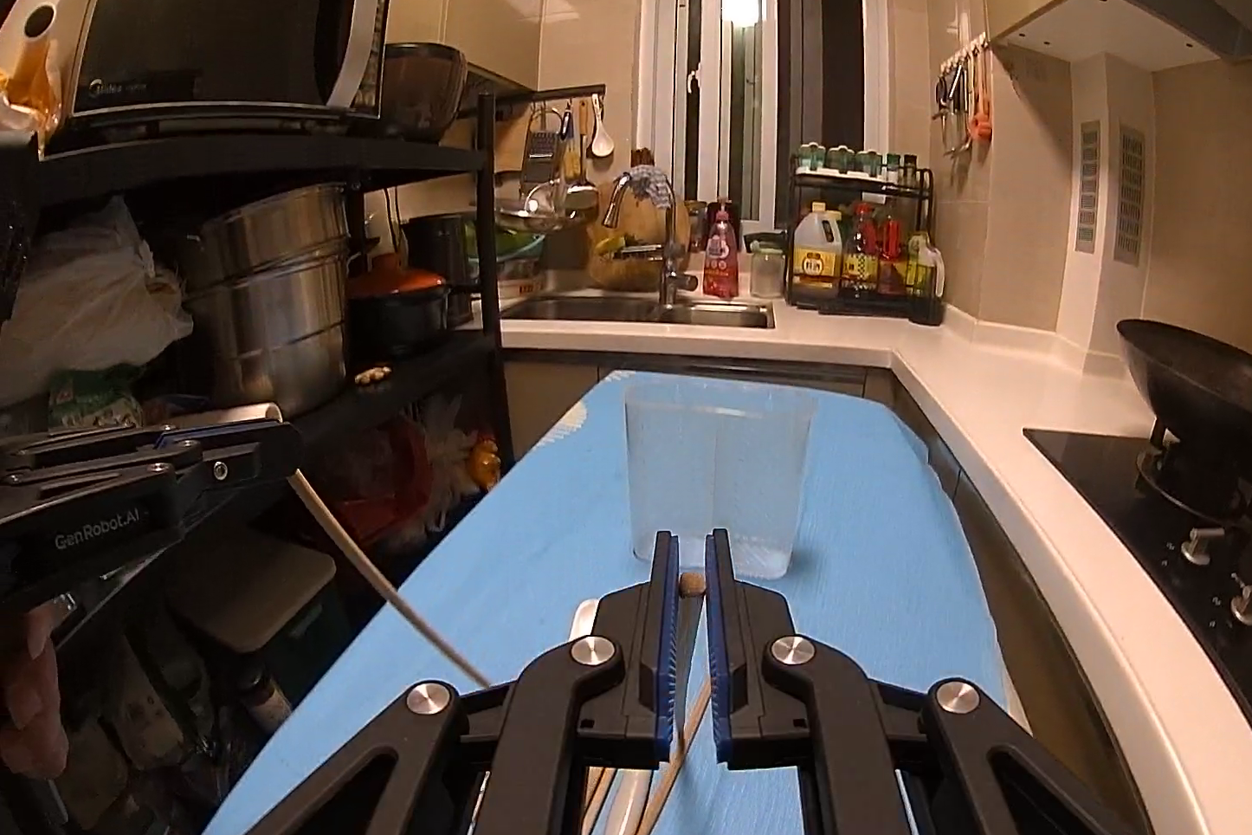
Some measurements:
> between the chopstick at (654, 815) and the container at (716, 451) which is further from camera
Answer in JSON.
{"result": "container"}
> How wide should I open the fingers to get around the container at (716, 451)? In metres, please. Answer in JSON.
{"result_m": 0.146}
